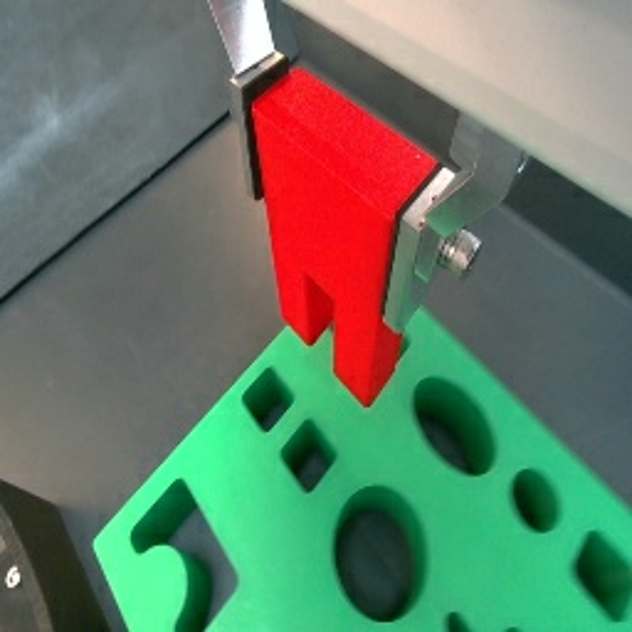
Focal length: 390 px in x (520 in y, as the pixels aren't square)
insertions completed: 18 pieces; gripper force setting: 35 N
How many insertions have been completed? 18 pieces
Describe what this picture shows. A metal gripper holds a red notched block over a green board with holes of various shapes, on a dark grey surface.
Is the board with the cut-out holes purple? No, the board with the cut-out holes is green.
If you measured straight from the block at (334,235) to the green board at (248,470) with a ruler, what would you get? I get 0.142 meters.
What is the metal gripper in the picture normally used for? It is normally used to grasp and hold objects so they can be moved.
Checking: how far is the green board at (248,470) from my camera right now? Estimated at 0.232 meters.
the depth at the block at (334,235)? Close to 0.133 meters.
